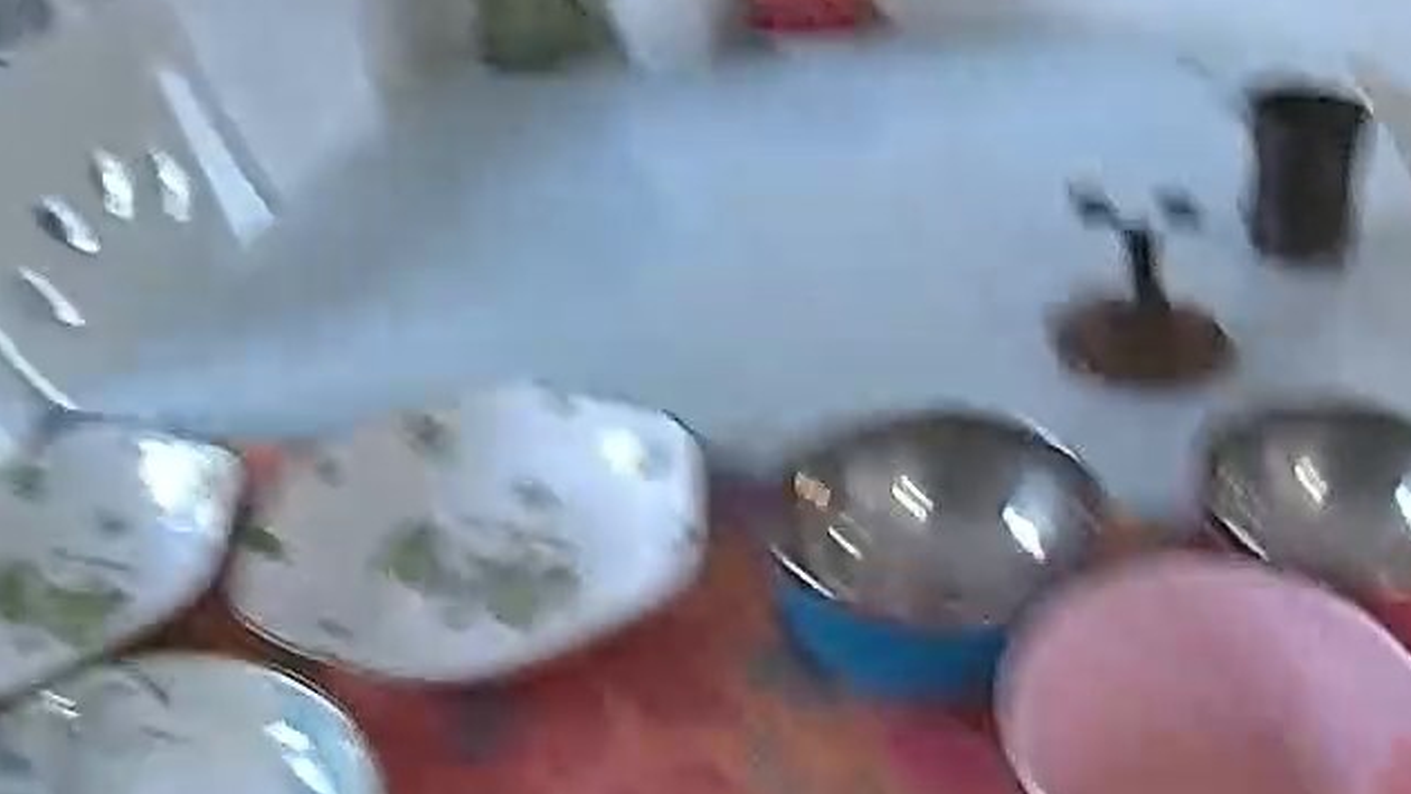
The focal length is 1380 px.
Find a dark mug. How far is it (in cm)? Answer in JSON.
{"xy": [1304, 209], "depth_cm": 69.5}
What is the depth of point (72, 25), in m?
0.844
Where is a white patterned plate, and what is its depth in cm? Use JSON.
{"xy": [459, 542], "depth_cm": 58.1}
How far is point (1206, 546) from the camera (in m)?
0.467
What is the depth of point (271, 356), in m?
0.755
